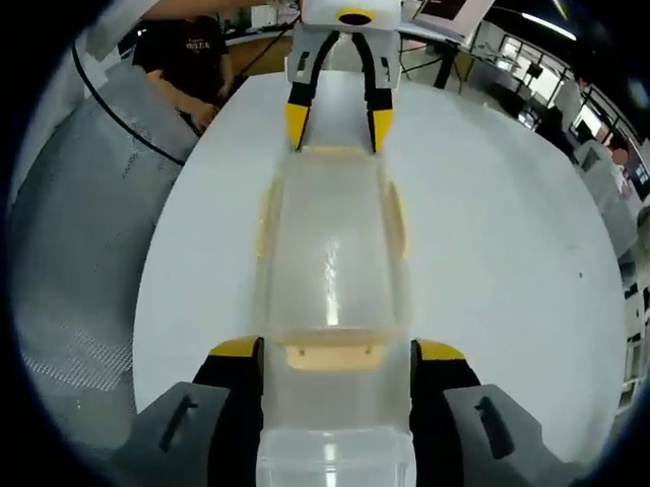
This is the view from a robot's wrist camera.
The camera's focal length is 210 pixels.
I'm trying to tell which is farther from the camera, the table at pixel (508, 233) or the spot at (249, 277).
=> table at pixel (508, 233)
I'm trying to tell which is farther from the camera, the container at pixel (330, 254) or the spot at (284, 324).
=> container at pixel (330, 254)
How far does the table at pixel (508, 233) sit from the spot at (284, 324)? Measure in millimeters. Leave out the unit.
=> 250
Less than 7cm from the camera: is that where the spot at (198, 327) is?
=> no
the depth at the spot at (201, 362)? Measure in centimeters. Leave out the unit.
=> 11.8
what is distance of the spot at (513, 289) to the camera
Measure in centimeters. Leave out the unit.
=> 15.7
